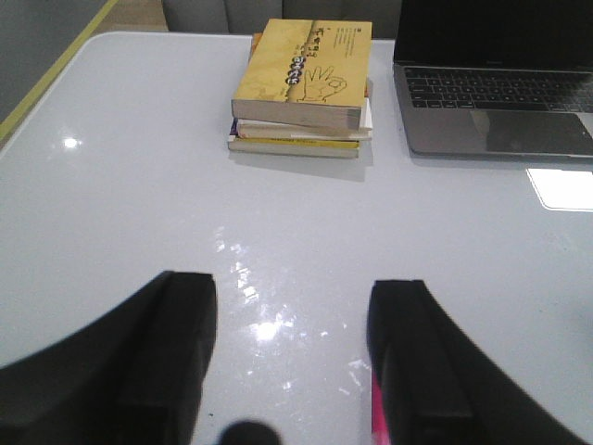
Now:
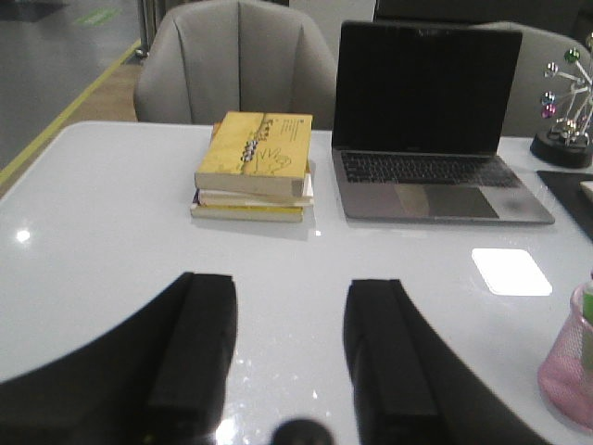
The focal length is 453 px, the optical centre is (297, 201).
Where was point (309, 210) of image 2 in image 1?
[366, 145]
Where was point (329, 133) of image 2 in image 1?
[391, 42]
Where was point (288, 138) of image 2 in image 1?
[343, 53]
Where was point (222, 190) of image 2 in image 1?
[264, 120]
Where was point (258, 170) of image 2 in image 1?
[307, 95]
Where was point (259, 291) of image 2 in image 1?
[308, 245]
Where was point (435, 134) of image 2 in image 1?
[524, 44]
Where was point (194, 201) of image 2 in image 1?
[231, 133]
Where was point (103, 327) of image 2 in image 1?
[133, 285]
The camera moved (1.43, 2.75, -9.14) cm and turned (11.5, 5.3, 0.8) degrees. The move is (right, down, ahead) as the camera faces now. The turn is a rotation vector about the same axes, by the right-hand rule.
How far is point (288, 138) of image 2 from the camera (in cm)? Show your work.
Match in image 1: (343, 53)
Lens distortion: small
Corrected for the turn = (343, 53) rotated by (-11.5, -5.3, -0.8) degrees = (298, 149)
Disparity in y = 149 - 138 = 11 px
Pixels from centre = 149 - 201 = -52 px
Depth = (focal length · move down - pixels from centre · move ahead) / disparity = (453 · 2.75 - (-52) · (-9.14)) / 11 = (1245.75 - 475.28) / 11 = 770.47 / 11 = 70.0 cm
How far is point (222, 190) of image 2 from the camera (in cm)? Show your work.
Match in image 1: (264, 120)
Lens distortion: small
Corrected for the turn = (264, 120) rotated by (-11.5, -5.3, -0.8) degrees = (222, 212)
Disparity in y = 212 - 190 = 22 px
Pixels from centre = 212 - 201 = 11 px
Depth = (focal length · move down - pixels from centre · move ahead) / disparity = (453 · 2.75 - 11 · (-9.14)) / 22 = (1245.75 - (-100.54)) / 22 = 1346.29 / 22 = 61.2 cm
